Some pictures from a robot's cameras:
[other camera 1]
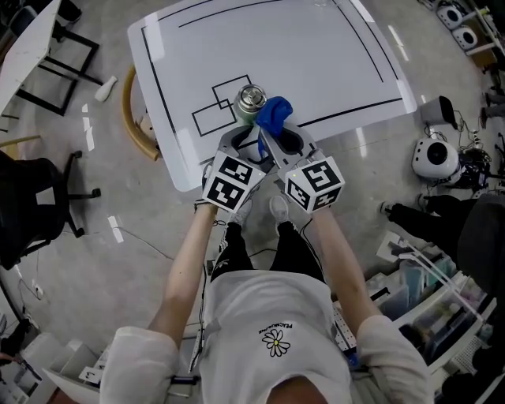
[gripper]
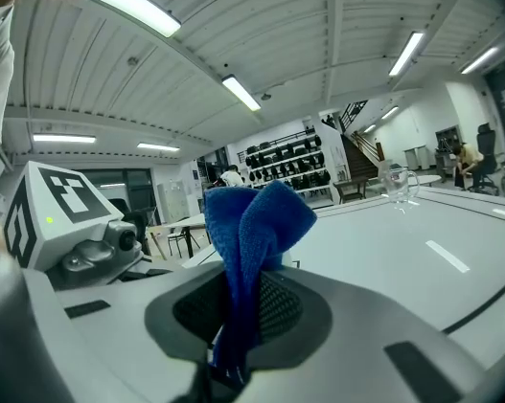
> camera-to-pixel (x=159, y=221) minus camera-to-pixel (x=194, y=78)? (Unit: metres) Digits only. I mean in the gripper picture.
2.85
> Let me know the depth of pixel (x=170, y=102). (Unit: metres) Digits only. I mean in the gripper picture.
2.08
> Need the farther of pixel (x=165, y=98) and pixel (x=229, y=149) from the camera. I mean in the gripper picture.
pixel (x=229, y=149)
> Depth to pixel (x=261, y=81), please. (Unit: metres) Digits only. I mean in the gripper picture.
2.17
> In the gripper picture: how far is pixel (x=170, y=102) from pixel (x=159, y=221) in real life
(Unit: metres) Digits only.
3.97
